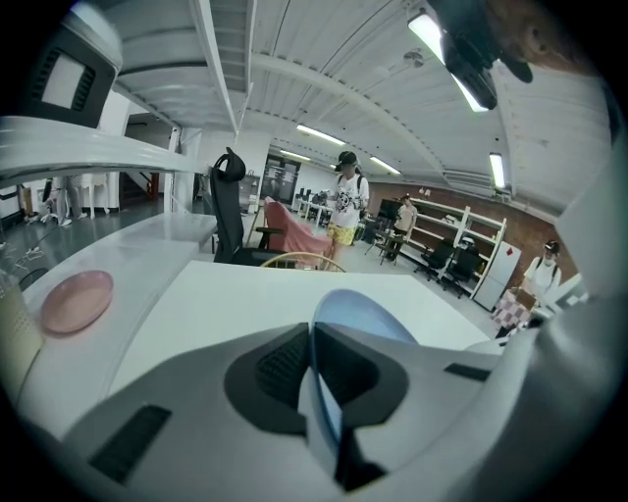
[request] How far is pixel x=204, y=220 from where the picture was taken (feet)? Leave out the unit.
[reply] 3.6
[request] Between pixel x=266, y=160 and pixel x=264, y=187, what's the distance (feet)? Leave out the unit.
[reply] 3.0
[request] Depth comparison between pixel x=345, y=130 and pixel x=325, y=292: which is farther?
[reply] pixel x=345, y=130
